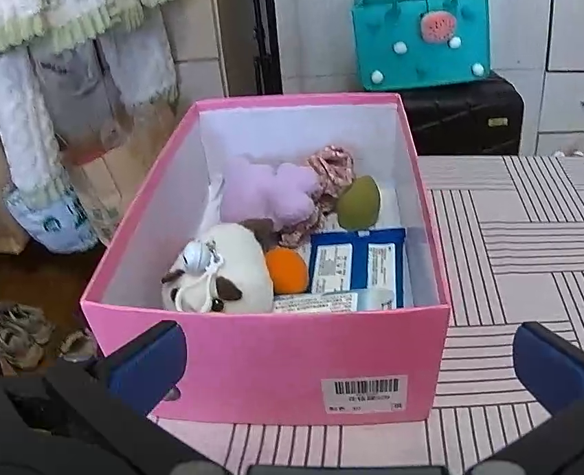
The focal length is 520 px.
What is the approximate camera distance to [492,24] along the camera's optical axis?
3.535 feet

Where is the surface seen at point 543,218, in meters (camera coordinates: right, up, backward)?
(0.240, 0.017, -0.451)

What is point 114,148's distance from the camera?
1101 millimetres

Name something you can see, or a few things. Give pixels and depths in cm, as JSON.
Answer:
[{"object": "white plush toy", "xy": [222, 280], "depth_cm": 31.0}, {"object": "orange ball", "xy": [287, 269], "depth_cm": 37.8}, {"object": "floral scrunchie", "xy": [332, 165], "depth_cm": 45.7}, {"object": "lilac plush", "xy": [266, 190], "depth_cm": 42.7}, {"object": "striped tablecloth", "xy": [582, 264], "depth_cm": 39.4}, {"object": "pink box", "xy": [266, 354], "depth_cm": 26.1}]

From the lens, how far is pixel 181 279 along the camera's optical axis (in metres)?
0.318

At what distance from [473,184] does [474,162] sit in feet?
0.163

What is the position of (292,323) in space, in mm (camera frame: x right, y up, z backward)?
(0, -41, -244)

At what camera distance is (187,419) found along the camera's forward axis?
12.35 inches

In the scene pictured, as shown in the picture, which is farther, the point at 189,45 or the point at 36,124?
the point at 189,45

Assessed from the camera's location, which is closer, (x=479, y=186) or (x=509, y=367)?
(x=509, y=367)

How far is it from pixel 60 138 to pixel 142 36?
482mm

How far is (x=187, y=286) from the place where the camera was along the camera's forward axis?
30.9 centimetres

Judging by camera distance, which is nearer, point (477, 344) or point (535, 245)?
point (477, 344)

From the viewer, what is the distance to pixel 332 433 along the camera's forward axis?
0.991 ft

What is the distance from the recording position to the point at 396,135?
1.501ft

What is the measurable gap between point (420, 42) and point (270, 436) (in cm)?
87.2

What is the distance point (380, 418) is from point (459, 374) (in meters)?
0.069

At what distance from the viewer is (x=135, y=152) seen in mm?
1123
